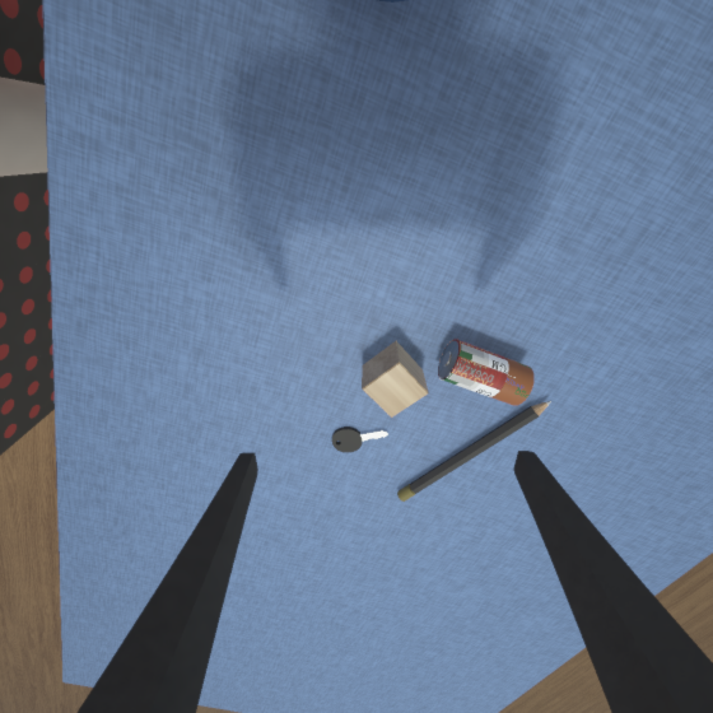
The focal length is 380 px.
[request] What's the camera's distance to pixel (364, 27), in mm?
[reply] 164 millimeters
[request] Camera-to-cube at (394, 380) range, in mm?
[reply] 218 millimeters
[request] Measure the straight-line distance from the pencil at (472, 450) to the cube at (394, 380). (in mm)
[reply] 96 millimeters
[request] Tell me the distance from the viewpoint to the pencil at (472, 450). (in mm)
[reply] 269 millimeters
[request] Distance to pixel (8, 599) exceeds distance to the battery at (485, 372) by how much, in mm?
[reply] 1270 millimeters
